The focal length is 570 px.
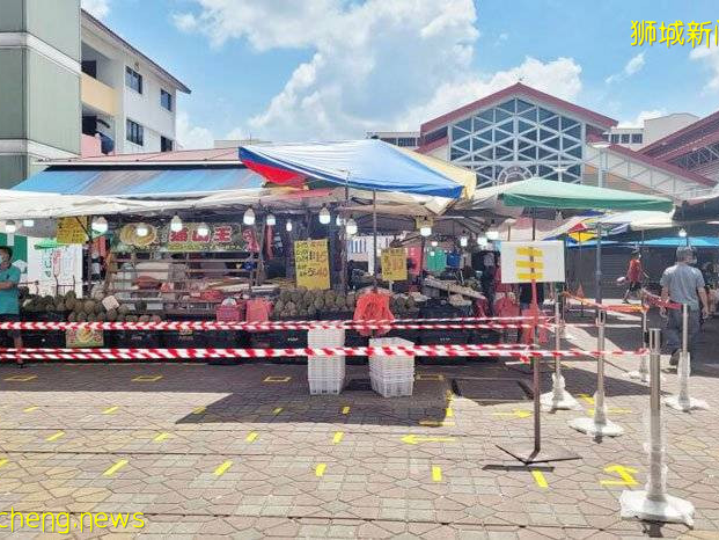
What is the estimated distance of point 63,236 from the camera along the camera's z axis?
11.9 meters

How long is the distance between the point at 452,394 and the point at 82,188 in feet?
42.8

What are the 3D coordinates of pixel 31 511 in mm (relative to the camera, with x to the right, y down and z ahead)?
(-2483, 1829, 4314)

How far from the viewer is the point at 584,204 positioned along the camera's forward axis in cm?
932

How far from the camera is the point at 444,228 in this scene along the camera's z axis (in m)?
17.0

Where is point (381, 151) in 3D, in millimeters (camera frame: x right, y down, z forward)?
(377, -2040, 9882)

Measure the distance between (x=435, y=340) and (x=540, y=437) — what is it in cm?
428

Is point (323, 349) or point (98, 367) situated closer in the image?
point (323, 349)

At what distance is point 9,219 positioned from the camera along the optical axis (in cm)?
1091

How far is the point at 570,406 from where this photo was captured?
7.26 metres

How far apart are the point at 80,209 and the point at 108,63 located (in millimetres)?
26959

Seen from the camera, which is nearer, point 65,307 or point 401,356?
point 401,356

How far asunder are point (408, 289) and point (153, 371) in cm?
551

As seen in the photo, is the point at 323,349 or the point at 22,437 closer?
the point at 22,437

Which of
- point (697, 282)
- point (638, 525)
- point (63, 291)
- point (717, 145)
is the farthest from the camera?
point (717, 145)

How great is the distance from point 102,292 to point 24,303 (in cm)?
144

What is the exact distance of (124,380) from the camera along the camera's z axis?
29.8 ft

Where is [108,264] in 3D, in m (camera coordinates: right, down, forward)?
(-5.31, -0.11, 12.06)

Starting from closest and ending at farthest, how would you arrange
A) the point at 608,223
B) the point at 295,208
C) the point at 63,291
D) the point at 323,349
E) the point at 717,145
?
1. the point at 323,349
2. the point at 295,208
3. the point at 608,223
4. the point at 63,291
5. the point at 717,145

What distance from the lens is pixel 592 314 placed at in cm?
1984

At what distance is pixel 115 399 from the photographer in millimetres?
7840

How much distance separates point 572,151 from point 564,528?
30085 mm

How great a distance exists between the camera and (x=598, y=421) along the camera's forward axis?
247 inches
